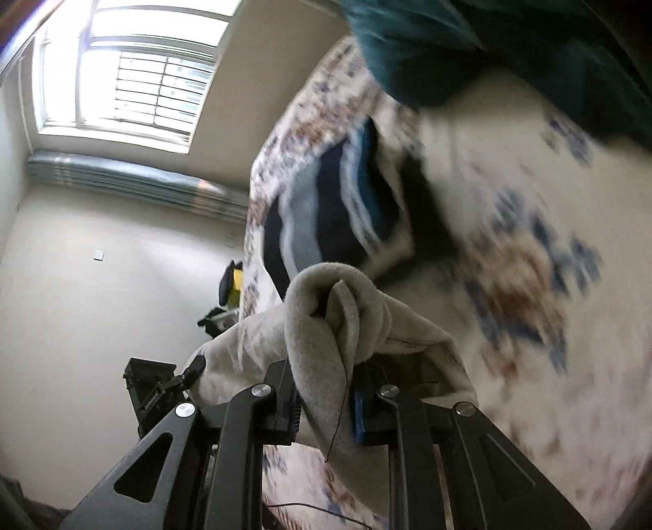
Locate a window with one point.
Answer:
(135, 73)

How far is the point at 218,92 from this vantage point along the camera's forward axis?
105.2cm

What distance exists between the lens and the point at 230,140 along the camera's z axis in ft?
4.579

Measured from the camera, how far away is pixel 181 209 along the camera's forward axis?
1.926 metres

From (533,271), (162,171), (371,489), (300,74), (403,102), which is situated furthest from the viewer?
(162,171)

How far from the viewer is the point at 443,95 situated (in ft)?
0.998

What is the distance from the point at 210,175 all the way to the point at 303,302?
6.443ft

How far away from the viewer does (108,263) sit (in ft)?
4.930

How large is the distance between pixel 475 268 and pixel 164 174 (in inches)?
79.25

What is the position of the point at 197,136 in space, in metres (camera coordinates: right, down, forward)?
(-0.841, -0.922, 1.329)

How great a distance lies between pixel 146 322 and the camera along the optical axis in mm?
1593

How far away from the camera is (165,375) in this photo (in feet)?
0.914

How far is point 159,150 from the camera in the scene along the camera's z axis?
4.471 feet

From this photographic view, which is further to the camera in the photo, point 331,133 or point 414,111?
point 331,133

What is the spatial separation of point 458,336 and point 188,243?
7.080 feet

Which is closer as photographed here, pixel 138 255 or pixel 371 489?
pixel 371 489

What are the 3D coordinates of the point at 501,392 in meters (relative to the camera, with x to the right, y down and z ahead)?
(0.215, 0.142, 0.229)

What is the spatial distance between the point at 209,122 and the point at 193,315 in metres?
1.463
